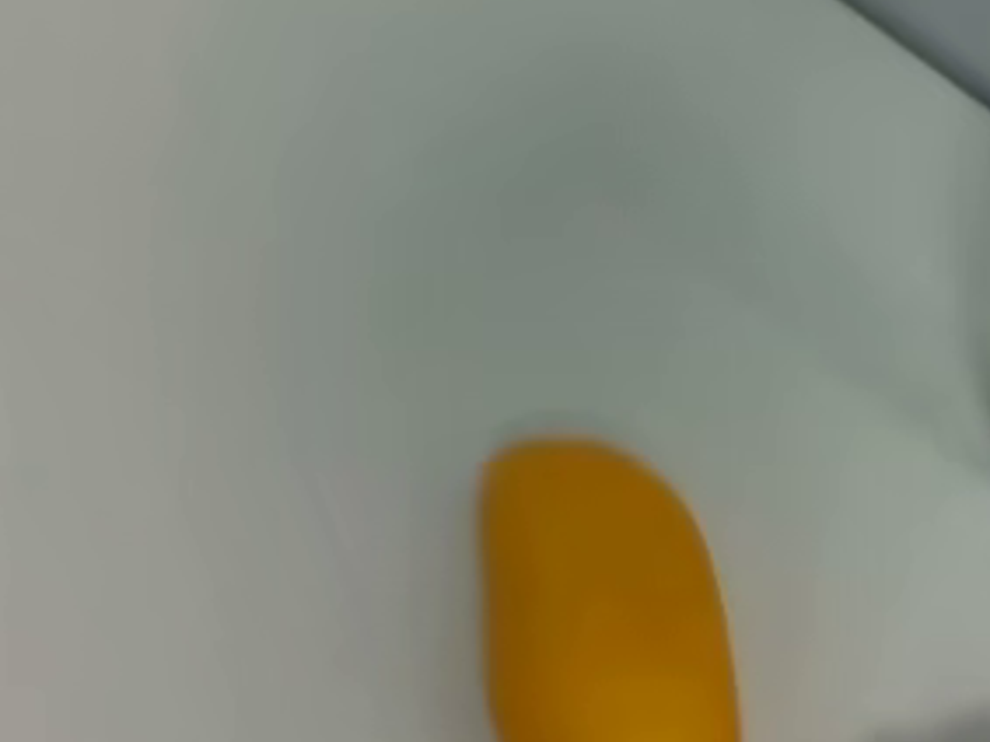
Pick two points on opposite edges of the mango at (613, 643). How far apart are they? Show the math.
Real size ≈ 6.0 cm
Edge pixels: (489, 649), (727, 639)
Size in pixels = √((727 − 489)² + (649 − 639)²) = 238 px
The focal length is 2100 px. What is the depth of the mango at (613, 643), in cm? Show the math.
Distance from the camera = focal length × real size / size in pixels = 2100 × 6.0 / 238 = 52.9 cm
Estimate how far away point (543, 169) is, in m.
0.666
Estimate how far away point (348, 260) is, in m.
0.645
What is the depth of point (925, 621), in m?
0.590
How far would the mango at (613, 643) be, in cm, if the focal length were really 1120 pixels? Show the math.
Distance from the camera = focal length × real size / size in pixels = 1120 × 6.0 / 238 = 28.2 cm
